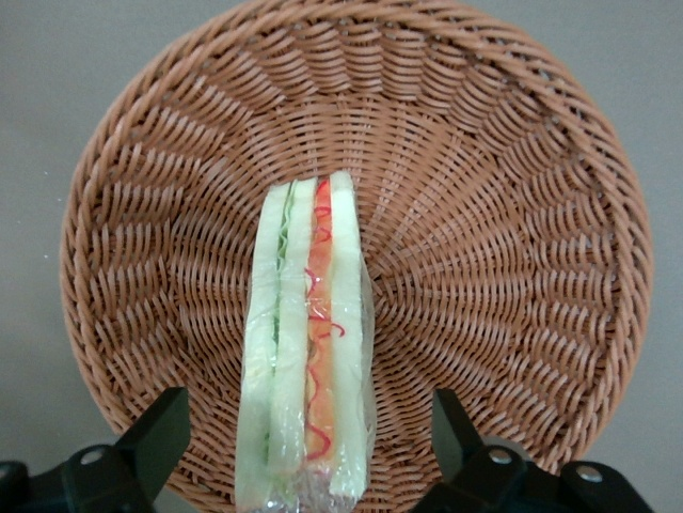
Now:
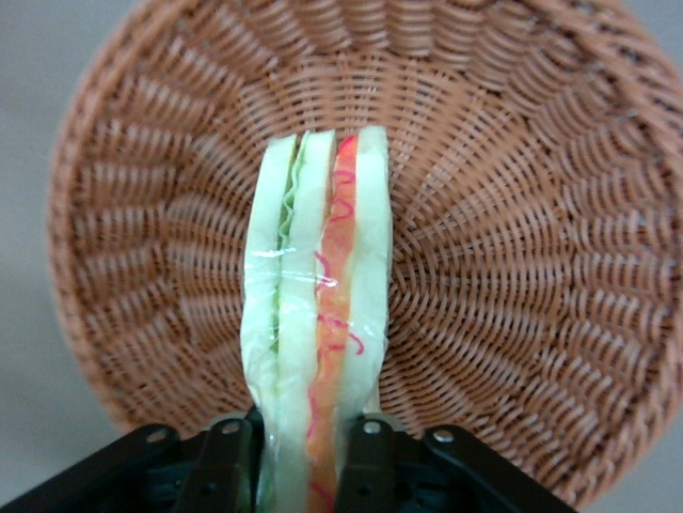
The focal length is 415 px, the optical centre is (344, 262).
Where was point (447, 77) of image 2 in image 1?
[431, 119]
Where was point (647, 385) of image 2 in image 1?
[596, 380]
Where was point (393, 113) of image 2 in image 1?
[385, 148]
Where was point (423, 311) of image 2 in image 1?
[408, 321]
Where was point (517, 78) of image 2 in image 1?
[489, 124]
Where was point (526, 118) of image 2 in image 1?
[496, 156]
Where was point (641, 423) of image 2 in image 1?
[592, 412]
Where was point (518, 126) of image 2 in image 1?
[489, 162]
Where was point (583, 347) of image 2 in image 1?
[543, 351]
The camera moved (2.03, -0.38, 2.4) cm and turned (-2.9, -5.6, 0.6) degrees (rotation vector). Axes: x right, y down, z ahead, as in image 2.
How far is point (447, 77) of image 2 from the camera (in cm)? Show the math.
In image 1: (431, 119)
Lens distortion: small
Corrected for the turn = (431, 119) rotated by (2.9, 5.6, -0.6) degrees = (475, 90)
Shift in x = 475 - 447 = 28 px
Pixels from centre = 475 - 344 = 131 px
Depth = (focal length * move right - pixels from centre * move ahead) / shift = (415 * 2.03 - 131 * 2.4) / 28 = (842.45 - 314.4) / 28 = 528.05 / 28 = 18.9 cm
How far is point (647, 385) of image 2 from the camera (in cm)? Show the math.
In image 1: (596, 380)
Lens distortion: small
Corrected for the turn = (596, 380) rotated by (2.9, 5.6, -0.6) degrees = (652, 362)
Shift in y = 362 - 385 = -23 px
Pixels from centre = 362 - 262 = 100 px
Depth = (focal length * move down - pixels from centre * move ahead) / shift = (415 * (-0.38) - 100 * 2.4) / (-23) = (-157.7 - 240) / (-23) = -397.7 / (-23) = 17.3 cm
